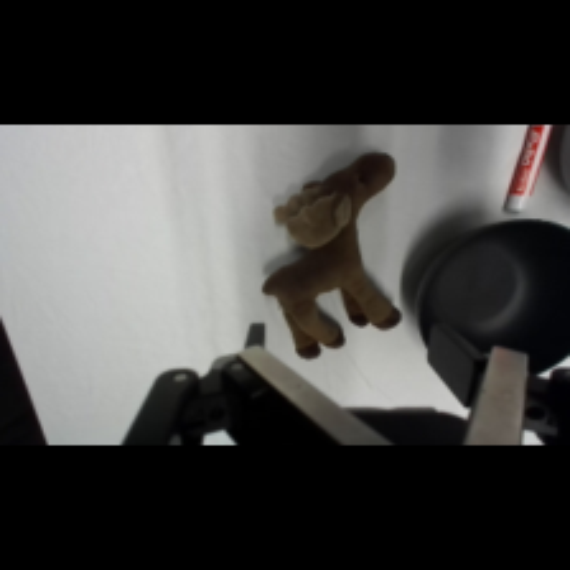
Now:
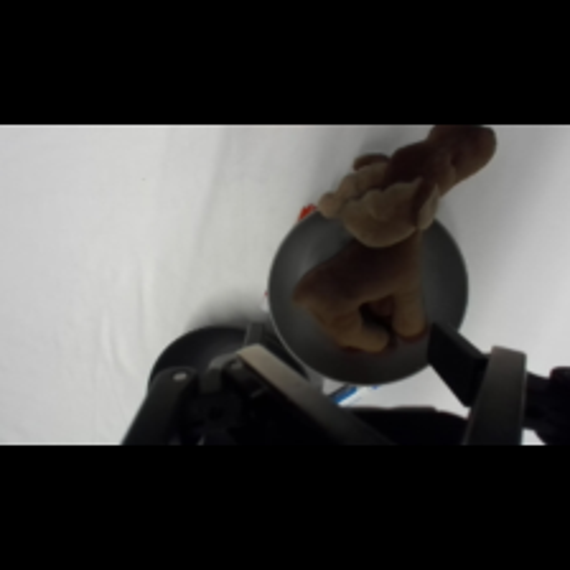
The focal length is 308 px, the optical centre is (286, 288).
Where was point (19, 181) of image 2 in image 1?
[201, 169]
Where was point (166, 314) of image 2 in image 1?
[378, 251]
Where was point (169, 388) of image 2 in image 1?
on the gripper
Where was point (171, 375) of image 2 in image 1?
on the gripper
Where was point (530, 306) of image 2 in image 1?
out of view
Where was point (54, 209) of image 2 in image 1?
[243, 185]
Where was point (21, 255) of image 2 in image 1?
[220, 244]
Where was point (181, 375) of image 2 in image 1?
on the gripper
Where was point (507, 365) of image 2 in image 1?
on the gripper
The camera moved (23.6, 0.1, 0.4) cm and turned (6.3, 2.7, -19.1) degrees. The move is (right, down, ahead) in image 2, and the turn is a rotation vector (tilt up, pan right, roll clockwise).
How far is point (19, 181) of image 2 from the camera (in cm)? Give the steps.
Match in image 1: (201, 169)
Lens distortion: small
Corrected for the turn = (201, 169) rotated by (-6.3, -2.7, 19.1) degrees = (226, 182)
Shift in x = 226 − 19 = 207 px
Pixels from centre = 226 − 286 = -60 px
Depth = (focal length × move right − pixels from centre × move ahead) ÷ shift = (308 × 23.6 − (-60) × 0.4) ÷ 207 = (7268.8 − (-24)) ÷ 207 = 7292.8 ÷ 207 = 35.2 cm
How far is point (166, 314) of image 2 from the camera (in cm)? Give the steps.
Match in image 1: (378, 251)
Lens distortion: small
Corrected for the turn = (378, 251) rotated by (-6.3, -2.7, 19.1) degrees = (364, 314)
Shift in x = 364 − 166 = 198 px
Pixels from centre = 364 − 286 = 78 px
Depth = (focal length × move right − pixels from centre × move ahead) ÷ shift = (308 × 23.6 − 78 × 0.4) ÷ 198 = (7268.8 − 31.2) ÷ 198 = 7237.6 ÷ 198 = 36.6 cm
